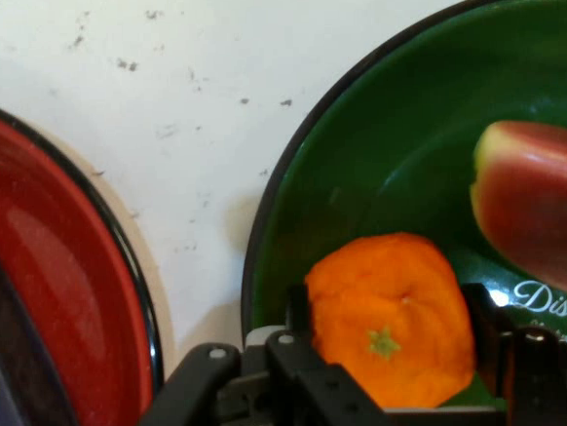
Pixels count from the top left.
Input: Is it the case that the small orange at (389, 319) is closer to the camera than the dark green plate at (375, 145)? Answer yes or no.
Output: Yes
Input: Is it the case that point (530, 31) is closer to the camera than point (179, 147)? Answer yes or no.
Output: Yes
Input: Is it the case that point (434, 60) is closer to the camera than point (19, 77)? Answer yes or no.
Output: Yes
Input: How far does point (240, 306) lie from the point of view of this shot? (Unit: metres) Tell me briefly.
Output: About 0.242 meters from the camera.
Input: What's the length of the vector from the small orange at (389, 319) to the dark green plate at (375, 145)? (Unit: metres) Answer in a sentence.
Output: I get 0.083 meters.
Input: How far into the scene is point (45, 374), counting from the camera? (Unit: metres) Answer in a sentence.
Output: The depth is 0.241 meters.
